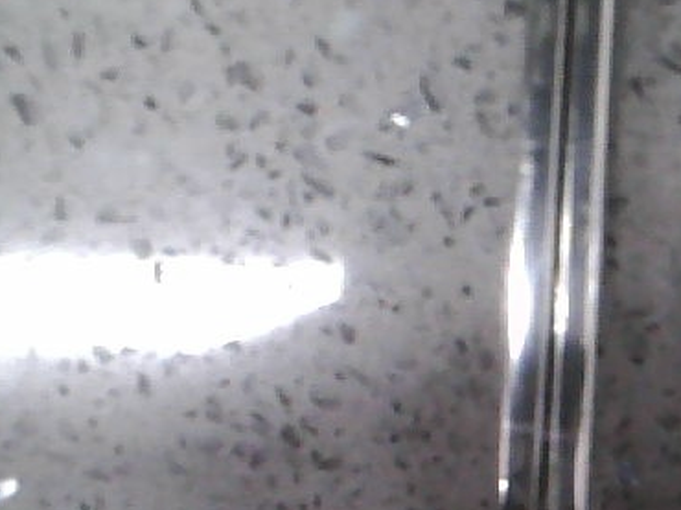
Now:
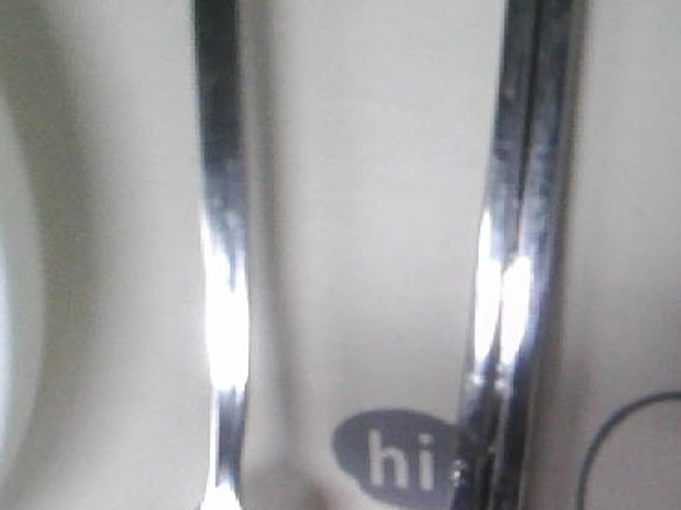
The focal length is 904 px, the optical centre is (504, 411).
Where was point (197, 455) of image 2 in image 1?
out of view
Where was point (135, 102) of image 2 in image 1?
out of view
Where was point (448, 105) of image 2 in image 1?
out of view
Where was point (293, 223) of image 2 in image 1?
out of view
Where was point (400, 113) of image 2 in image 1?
out of view
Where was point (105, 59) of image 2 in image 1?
out of view
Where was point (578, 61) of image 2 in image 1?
out of view
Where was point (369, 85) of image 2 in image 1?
out of view
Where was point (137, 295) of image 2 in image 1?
out of view
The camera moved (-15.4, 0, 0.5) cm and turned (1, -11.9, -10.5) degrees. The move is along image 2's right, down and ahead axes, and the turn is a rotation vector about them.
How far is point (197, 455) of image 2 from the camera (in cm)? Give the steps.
In image 1: out of view, so can't triangulate
Depth ≈ 15.6 cm
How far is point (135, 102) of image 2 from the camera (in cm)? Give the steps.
In image 1: out of view, so can't triangulate
Depth ≈ 13.6 cm
